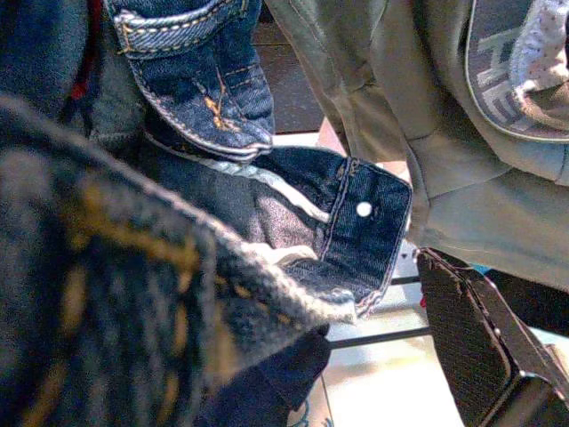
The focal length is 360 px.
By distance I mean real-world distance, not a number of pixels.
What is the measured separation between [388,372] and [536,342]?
79.9 centimetres

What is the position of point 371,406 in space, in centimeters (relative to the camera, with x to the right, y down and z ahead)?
(17.7, 40.6, 74.5)

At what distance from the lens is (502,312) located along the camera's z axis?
77 mm

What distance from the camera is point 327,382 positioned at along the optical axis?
76.0cm

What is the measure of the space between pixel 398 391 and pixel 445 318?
0.791m

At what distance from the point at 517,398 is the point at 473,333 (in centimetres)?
1.4

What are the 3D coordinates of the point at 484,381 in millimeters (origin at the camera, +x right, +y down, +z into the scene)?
(40, 34, 73)

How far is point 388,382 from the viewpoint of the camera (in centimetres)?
77.3

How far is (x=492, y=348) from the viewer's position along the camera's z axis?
73mm

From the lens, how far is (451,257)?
9.9 cm

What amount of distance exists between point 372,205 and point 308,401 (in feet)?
2.195

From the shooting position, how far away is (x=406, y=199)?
0.190 m

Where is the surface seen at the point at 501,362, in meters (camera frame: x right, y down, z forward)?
(0.042, 0.029, 0.070)

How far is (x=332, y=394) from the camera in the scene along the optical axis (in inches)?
29.51

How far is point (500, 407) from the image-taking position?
0.226ft

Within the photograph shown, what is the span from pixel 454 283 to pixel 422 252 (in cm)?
2.2

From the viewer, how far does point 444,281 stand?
0.302 feet
